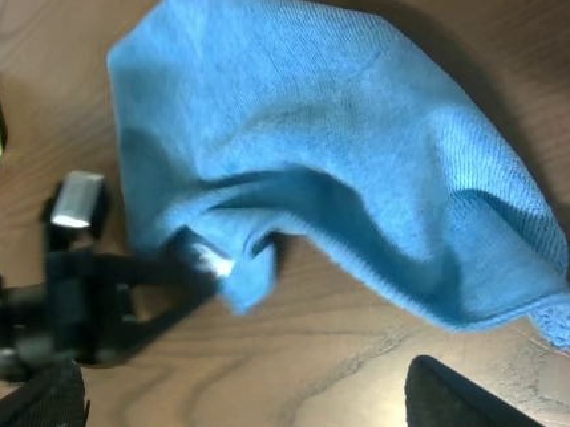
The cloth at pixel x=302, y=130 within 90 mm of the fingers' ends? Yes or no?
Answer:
No
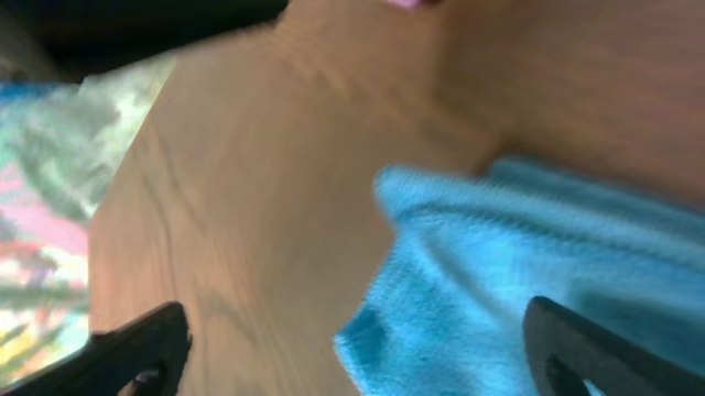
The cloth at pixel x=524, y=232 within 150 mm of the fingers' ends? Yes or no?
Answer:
Yes
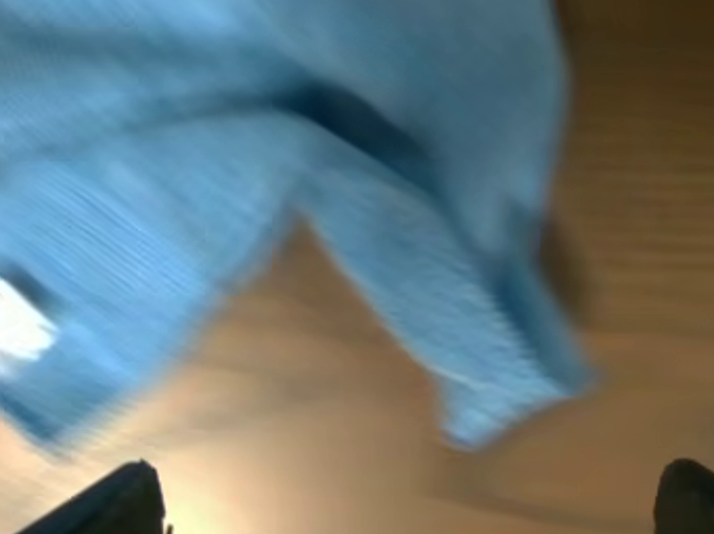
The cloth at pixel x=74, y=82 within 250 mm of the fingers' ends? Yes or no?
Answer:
Yes
